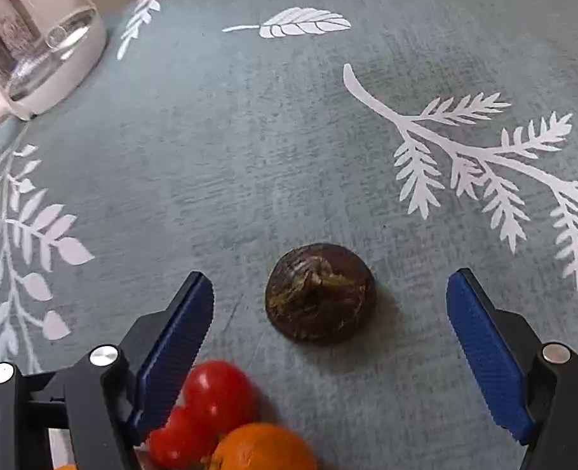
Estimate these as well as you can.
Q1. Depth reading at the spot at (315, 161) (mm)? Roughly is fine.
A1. 194 mm

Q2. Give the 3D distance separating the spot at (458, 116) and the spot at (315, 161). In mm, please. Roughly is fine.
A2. 76 mm

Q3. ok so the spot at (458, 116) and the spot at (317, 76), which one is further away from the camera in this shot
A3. the spot at (317, 76)

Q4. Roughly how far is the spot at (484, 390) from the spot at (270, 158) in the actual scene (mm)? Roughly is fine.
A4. 157 mm

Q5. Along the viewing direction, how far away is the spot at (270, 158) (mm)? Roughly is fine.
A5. 205 mm

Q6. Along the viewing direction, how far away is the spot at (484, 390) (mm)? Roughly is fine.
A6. 83 mm

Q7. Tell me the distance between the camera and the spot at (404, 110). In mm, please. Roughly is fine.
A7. 188 mm

